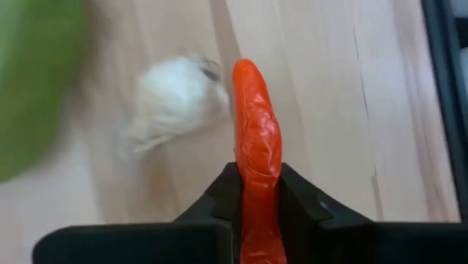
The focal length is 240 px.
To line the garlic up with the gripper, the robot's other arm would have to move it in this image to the right.
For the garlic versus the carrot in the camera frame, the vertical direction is up.
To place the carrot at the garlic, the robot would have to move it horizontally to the left in the image.
